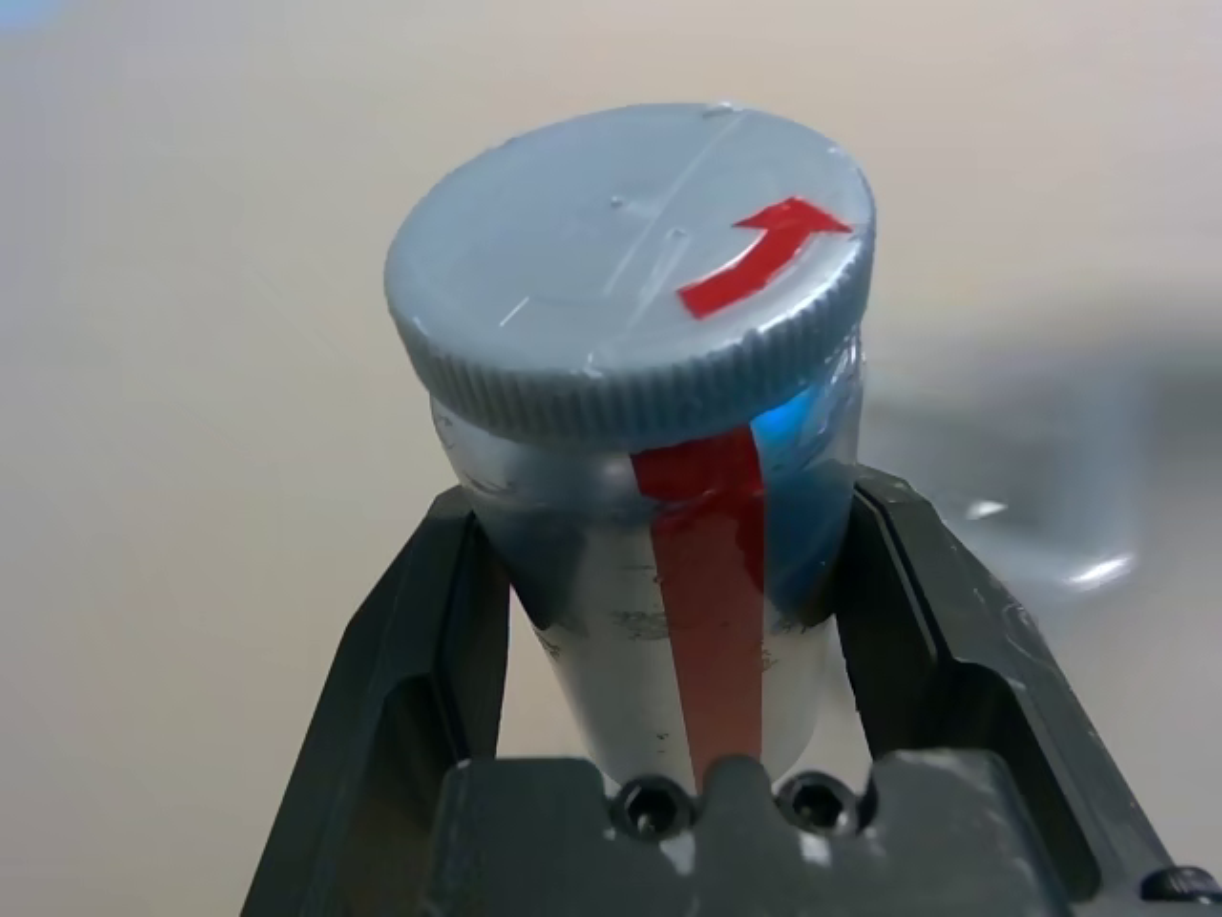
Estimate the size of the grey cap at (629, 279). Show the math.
Physical span ≈ 5.0 cm
Edge pixels: (400, 330), (874, 225)
Span in pixels = √((874 − 400)² + (330 − 225)²) = 485 px
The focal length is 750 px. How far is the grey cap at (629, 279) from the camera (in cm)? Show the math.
Depth = focal length × physical span ÷ span in pixels = 750 × 5.0 ÷ 485 = 7.7 cm
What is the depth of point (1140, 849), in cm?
6.0
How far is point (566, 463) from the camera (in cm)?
7.9
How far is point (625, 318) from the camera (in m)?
0.073
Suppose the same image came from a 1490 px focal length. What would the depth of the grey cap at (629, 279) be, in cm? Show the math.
Depth = focal length × physical span ÷ span in pixels = 1490 × 5.0 ÷ 485 = 15.4 cm
